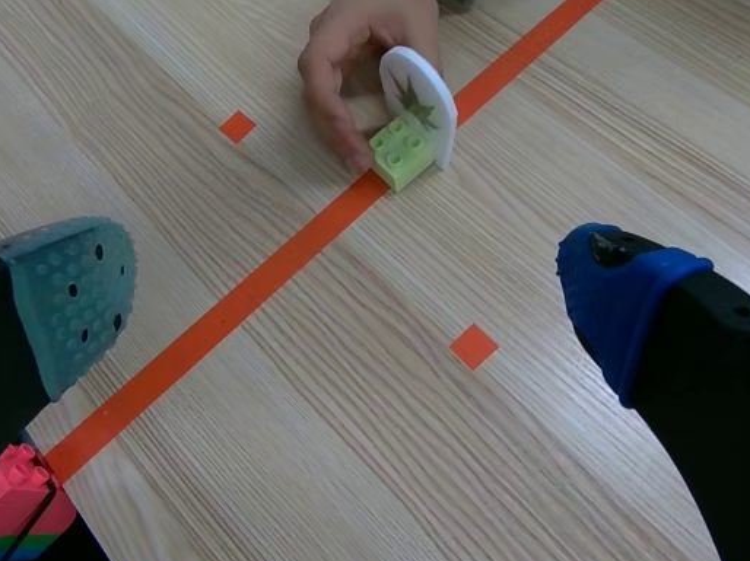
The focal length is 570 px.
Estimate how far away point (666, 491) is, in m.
0.280
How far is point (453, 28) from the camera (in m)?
0.418
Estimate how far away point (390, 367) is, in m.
0.316
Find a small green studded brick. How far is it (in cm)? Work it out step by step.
Pixel: (401, 150)
Edge pixels: (376, 172), (422, 134)
Span in pixels = sqrt((422 - 376)^2 + (172 - 134)^2) = 60 px
Actual span ≈ 3.7 cm
Depth = focal length * actual span / span in pixels = 570 * 3.7 / 60 = 35.1 cm
